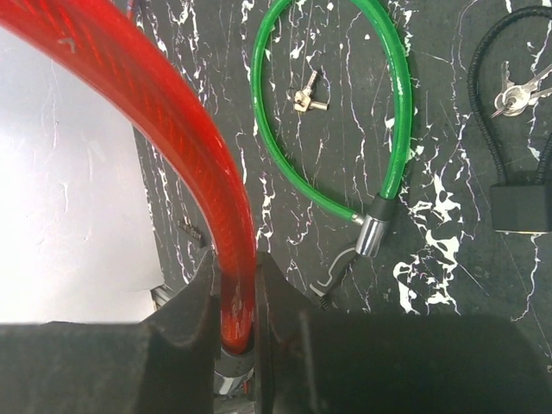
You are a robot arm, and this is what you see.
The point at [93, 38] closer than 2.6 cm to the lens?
Nope

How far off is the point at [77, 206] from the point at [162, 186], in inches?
Approximately 7.8 in

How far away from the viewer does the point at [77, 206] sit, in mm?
Approximately 732 mm

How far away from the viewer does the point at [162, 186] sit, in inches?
Approximately 27.3 in

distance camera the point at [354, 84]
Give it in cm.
Approximately 34.0 cm

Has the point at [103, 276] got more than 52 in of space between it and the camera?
Nope

